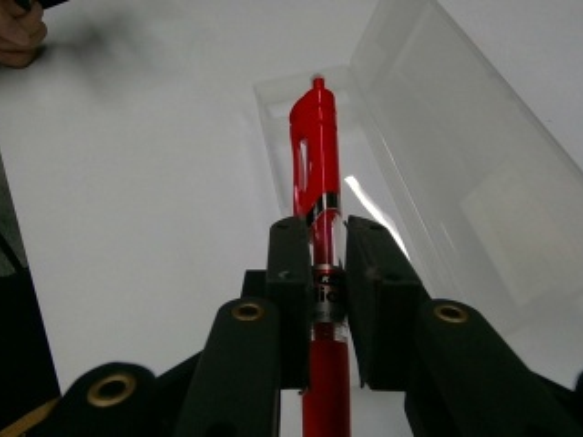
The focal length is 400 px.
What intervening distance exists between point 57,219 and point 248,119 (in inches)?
5.86

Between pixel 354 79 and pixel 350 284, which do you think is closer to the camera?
pixel 350 284

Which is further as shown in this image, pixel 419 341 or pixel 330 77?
pixel 330 77

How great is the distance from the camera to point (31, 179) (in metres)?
0.282

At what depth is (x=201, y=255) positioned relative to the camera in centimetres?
23.2

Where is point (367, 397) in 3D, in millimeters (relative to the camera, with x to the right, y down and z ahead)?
(35, 82, 181)

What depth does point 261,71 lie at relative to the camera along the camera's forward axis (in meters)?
0.326

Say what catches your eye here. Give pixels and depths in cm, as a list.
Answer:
- red pen (316, 173): 10.4 cm

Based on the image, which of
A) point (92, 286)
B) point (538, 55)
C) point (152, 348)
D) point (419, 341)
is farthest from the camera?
point (538, 55)

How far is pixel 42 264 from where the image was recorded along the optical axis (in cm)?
23.9

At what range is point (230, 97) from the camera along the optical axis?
311 mm

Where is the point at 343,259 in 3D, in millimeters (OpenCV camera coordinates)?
(12, 10, 95)

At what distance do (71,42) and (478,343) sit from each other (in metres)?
0.447

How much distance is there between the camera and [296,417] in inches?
7.03

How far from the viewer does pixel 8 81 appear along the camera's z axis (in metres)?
0.355

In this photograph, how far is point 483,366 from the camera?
0.057 m

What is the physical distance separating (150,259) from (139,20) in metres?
0.283

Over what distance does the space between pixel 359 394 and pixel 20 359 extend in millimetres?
258
